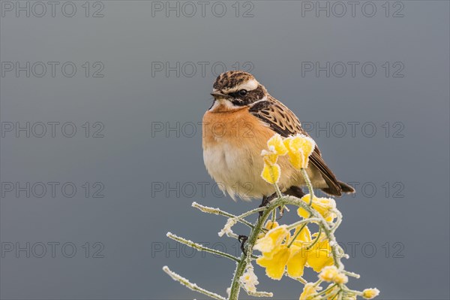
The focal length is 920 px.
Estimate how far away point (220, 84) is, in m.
0.525
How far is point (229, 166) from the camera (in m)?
0.529
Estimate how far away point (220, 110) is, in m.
0.540
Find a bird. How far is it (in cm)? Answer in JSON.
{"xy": [250, 137], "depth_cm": 53.4}
